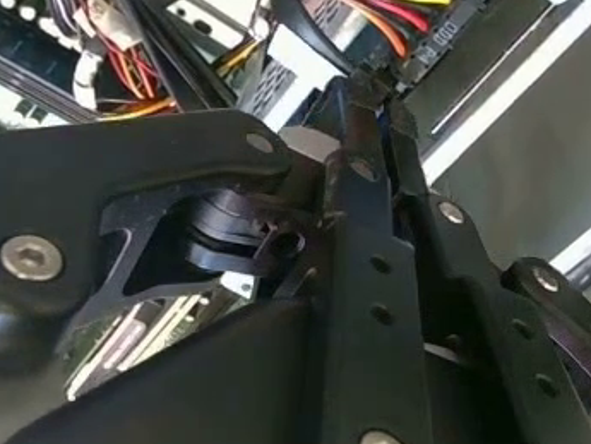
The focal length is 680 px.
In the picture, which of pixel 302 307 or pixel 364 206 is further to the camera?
pixel 364 206

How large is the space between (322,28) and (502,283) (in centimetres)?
8.5

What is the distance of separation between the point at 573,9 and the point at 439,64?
3.1cm

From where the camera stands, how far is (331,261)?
0.087m

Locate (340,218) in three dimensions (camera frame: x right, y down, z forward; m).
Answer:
(0.006, -0.001, 0.098)

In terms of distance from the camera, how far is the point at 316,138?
12.6 cm

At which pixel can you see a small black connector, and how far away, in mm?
[418, 52], 145 mm

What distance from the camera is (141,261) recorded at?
0.103 metres

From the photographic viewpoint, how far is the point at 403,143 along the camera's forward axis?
0.140 m

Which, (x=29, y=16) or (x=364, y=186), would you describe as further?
(x=29, y=16)

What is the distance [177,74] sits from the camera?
0.243 meters

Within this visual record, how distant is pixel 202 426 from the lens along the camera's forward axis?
6.7cm

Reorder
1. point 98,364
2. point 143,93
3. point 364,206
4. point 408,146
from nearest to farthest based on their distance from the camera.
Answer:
point 364,206 → point 408,146 → point 143,93 → point 98,364

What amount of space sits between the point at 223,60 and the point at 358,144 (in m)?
0.141

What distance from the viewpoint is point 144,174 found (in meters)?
0.091

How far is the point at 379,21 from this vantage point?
0.149m

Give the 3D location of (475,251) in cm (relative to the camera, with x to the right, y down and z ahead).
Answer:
(3.0, 0.5, 11.4)
